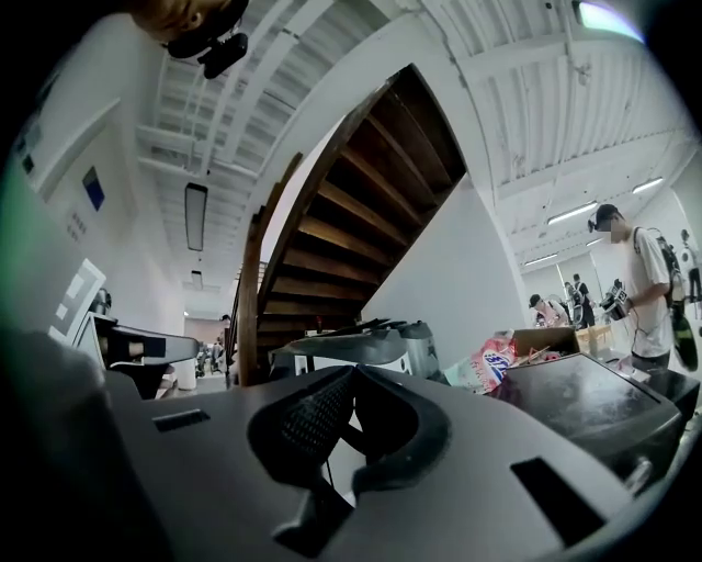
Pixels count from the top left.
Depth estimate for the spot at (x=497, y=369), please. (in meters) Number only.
0.400

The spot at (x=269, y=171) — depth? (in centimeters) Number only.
123.3

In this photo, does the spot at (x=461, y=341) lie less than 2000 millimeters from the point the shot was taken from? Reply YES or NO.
YES.

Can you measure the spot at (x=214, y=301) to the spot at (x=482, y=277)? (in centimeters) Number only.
597.4

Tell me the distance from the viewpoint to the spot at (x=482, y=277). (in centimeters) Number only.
138.7

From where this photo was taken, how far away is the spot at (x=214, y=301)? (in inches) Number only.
158.8

